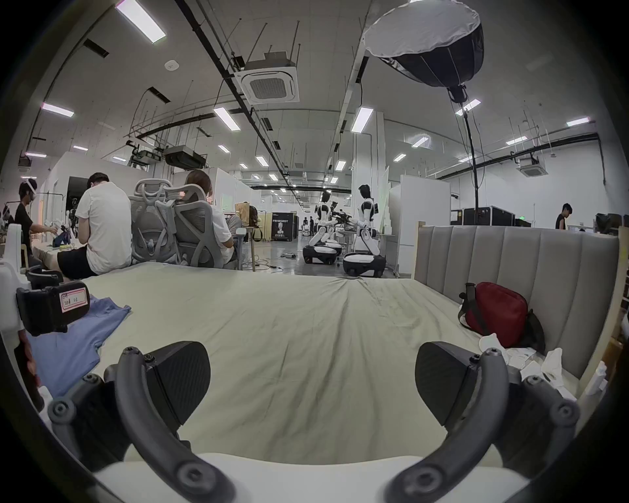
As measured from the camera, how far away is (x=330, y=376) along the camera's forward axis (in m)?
0.321

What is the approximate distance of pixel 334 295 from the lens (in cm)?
79.0

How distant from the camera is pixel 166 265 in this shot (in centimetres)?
103.8

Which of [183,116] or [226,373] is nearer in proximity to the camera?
[226,373]

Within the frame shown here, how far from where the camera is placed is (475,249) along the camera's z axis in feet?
1.890

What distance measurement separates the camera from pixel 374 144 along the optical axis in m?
5.428

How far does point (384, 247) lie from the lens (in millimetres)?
3623

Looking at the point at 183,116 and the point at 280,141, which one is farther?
the point at 280,141

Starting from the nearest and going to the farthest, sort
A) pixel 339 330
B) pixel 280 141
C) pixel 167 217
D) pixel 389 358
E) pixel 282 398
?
pixel 282 398 → pixel 389 358 → pixel 339 330 → pixel 167 217 → pixel 280 141

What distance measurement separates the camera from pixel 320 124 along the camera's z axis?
5852 millimetres

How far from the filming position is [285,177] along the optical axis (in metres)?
7.616

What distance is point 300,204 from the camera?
285.02 inches

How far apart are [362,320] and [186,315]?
22.44 inches

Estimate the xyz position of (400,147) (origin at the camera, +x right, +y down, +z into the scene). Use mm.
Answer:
(3258, -3977, 5925)

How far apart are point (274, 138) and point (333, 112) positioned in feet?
8.980

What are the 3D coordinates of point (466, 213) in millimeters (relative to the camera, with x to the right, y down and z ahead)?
(3463, -869, 3277)

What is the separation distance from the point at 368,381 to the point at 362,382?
1.3 centimetres

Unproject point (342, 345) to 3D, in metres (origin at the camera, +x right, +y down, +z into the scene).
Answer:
(0.070, 0.237, 0.429)

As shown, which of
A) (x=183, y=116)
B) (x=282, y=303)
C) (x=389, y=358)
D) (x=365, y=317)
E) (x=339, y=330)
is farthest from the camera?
(x=183, y=116)

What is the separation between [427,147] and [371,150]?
2.598 m

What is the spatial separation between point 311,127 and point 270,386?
7.529 m

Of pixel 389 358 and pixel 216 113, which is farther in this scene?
pixel 216 113

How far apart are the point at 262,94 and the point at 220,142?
4.808m
